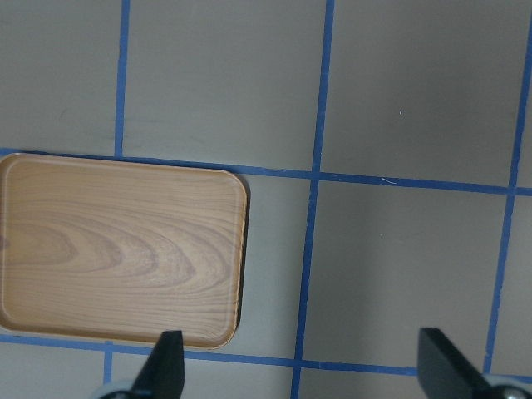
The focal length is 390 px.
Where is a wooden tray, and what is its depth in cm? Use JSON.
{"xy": [119, 249], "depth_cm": 48.4}
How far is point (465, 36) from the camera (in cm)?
46.2
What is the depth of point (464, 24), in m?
0.461
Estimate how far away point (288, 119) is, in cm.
47.3
